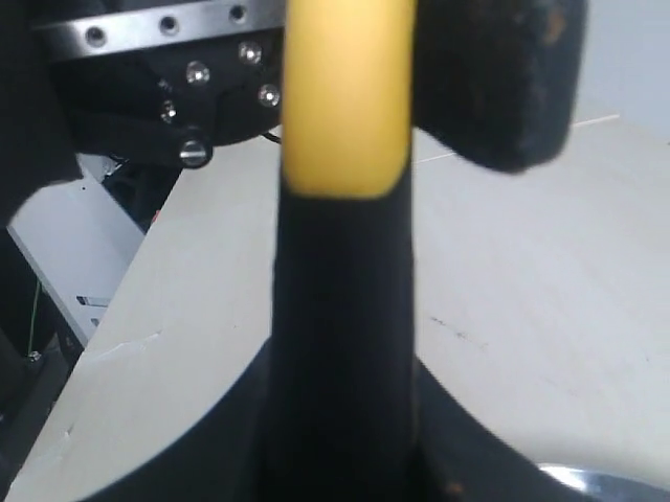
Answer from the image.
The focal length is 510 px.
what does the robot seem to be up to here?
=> it seems to be working over a pale tabletop, but the exact task isn't clear.
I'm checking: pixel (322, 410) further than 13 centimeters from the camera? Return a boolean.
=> false
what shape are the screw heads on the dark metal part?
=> round
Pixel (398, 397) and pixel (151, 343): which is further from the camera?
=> pixel (151, 343)
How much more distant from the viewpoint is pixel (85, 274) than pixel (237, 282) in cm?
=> 60.5 centimeters
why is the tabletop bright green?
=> it isn't green, the tabletop is a pale whitish color.
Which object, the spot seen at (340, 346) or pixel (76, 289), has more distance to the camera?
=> pixel (76, 289)
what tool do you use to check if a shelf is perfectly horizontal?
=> a spirit level
